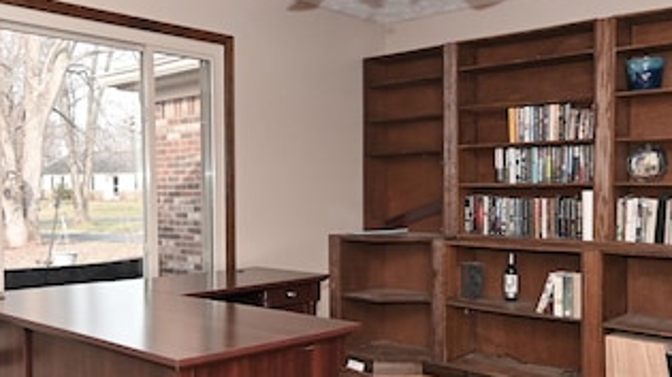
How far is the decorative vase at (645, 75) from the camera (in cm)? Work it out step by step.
Edge pixels: (625, 73), (664, 73)
Real size ≈ 22.3 cm
Size in the image = 664 − 625 = 39 px
Focal length ≈ 740 px
Distance = focal length × real size / size in the image = 740 × 22.3 / 39 = 423.1 cm
